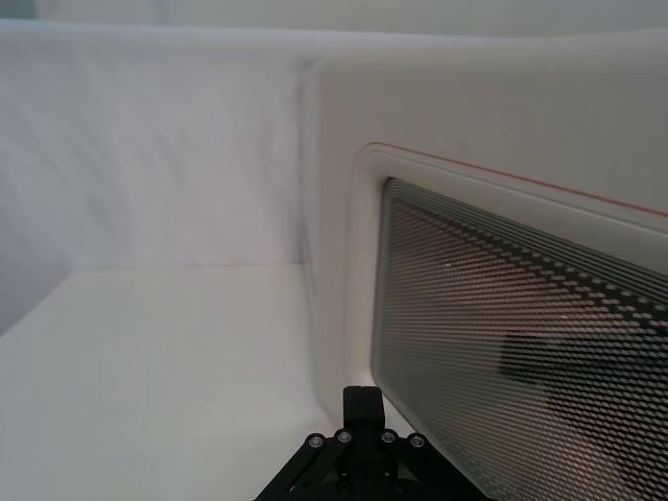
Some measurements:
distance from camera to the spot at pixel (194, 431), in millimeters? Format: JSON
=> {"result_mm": 284}
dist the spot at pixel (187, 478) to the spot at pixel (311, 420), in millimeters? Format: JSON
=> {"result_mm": 88}
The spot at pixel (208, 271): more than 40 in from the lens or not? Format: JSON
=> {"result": false}
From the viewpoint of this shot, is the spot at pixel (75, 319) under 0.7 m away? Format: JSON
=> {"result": true}
